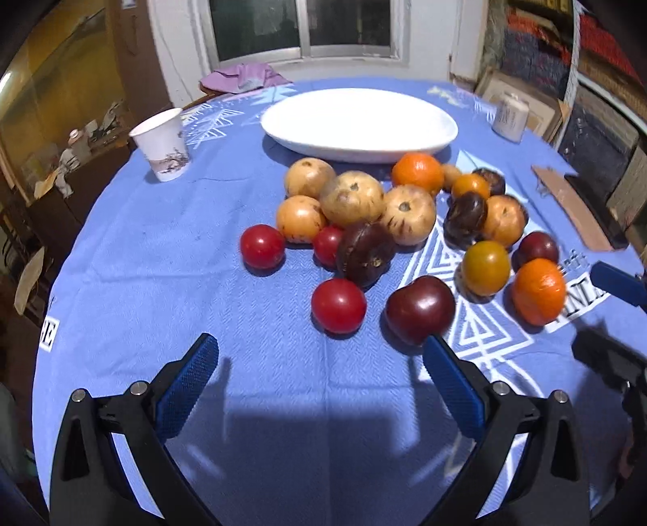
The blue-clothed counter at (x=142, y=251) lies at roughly 19.3 centimetres from the camera.
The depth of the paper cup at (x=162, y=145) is 23.0 centimetres.
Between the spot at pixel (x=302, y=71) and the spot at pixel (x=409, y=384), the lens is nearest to the spot at pixel (x=409, y=384).
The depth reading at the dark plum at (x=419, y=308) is 11.6 centimetres.
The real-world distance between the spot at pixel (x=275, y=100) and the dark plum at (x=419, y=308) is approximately 50.0 centimetres.
